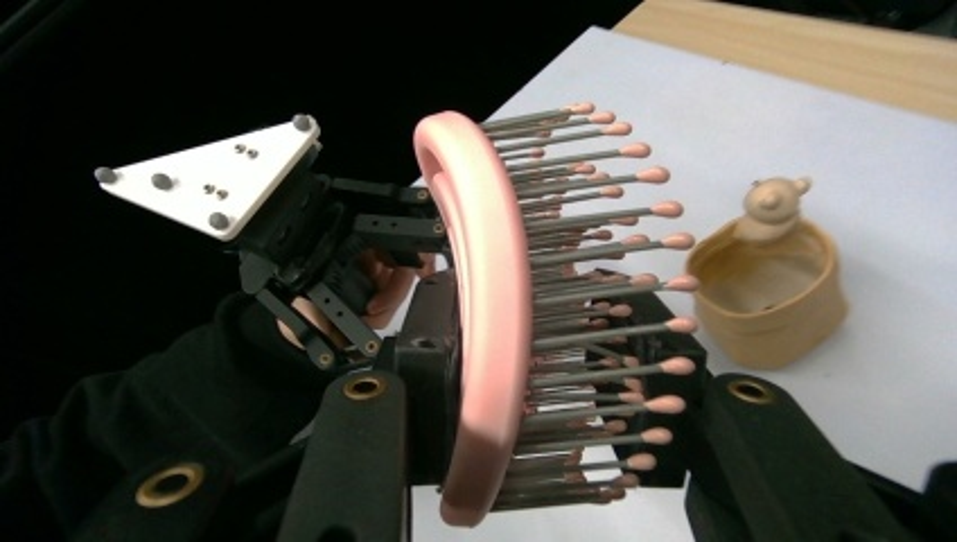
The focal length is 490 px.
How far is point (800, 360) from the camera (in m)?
0.307
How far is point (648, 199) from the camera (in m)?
0.432
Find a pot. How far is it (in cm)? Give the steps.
Location: (773, 290)
Edge pixels: (741, 216), (795, 360)
Apparent size = √((795 - 741)² + (360 - 216)²) = 154 px
Real size ≈ 9.4 cm
Depth = focal length · real size / apparent size = 490 · 9.4 / 154 = 29.9 cm
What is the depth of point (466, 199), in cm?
6.7
